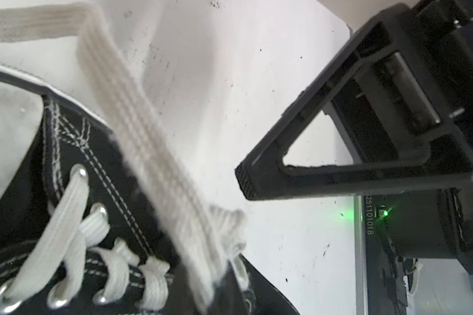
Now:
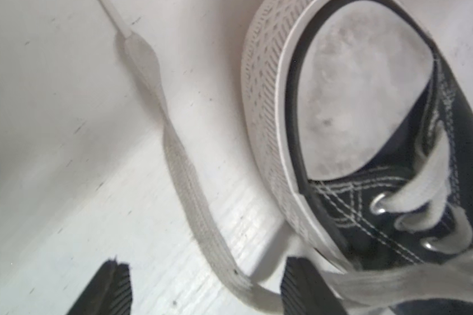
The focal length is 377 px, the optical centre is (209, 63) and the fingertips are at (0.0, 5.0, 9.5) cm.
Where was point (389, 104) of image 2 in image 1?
out of view
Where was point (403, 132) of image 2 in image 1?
[18, 201]
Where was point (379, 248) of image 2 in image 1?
out of view
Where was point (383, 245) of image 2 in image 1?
out of view
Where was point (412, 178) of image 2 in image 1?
[33, 249]
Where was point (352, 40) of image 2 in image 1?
out of view
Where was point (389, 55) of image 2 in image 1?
out of view
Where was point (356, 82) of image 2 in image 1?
out of view
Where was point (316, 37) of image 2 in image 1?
out of view
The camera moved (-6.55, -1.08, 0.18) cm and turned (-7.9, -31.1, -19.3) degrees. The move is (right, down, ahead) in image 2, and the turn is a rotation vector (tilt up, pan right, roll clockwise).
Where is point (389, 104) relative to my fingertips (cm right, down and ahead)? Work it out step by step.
Same point in image 1: out of view, so can't triangulate
Depth by eye ≈ 12.5 cm
Right of the camera = (x - centre x) * depth / focal length = (389 - 209) * 12.5 / 377 = 6.0 cm
Down from the camera = (y - centre y) * depth / focal length = (104 - 63) * 12.5 / 377 = 1.4 cm
Offset = (right, down, depth) - fingertips = (6.0, 1.4, 12.5) - (0.0, 5.0, 9.5) = (6.0, -3.6, 3.0) cm
If I closed now, would that point be between the fingertips? no
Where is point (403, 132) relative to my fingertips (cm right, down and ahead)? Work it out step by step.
Same point in image 1: (18, 201)
Lens distortion: small
Without the rotation = (18, 201) rotated by (7.9, 31.1, 19.3) degrees = (215, 103)
Disparity in x = 215 - 403 = -188 px
Pixels from centre = 215 - 209 = 6 px
Depth = (focal length * move right - pixels from centre * move ahead) / disparity = (377 * (-6.55) - 6 * 0.18) / (-188) = (-2469.35 - 1.08) / (-188) = -2470.43 / (-188) = 13.1 cm
Right of the camera ≈ 6.8 cm
Down from the camera ≈ 2.2 cm
Offset = (right, down, depth) - fingertips = (6.8, 2.2, 13.1) - (0.0, 5.0, 9.5) = (6.8, -2.8, 3.6) cm
If I closed now, would that point be between the fingertips? no
